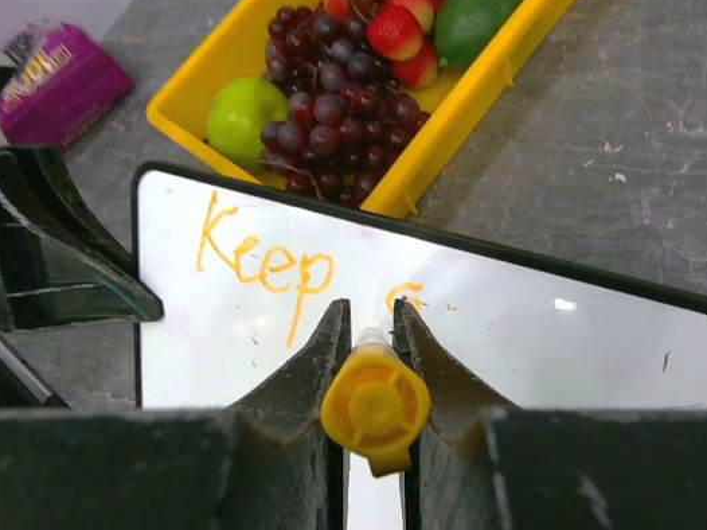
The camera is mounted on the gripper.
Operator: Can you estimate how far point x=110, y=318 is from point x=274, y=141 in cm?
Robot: Around 15.9 cm.
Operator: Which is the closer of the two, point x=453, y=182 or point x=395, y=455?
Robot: Point x=395, y=455.
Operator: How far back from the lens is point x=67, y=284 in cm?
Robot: Around 30.5 cm.
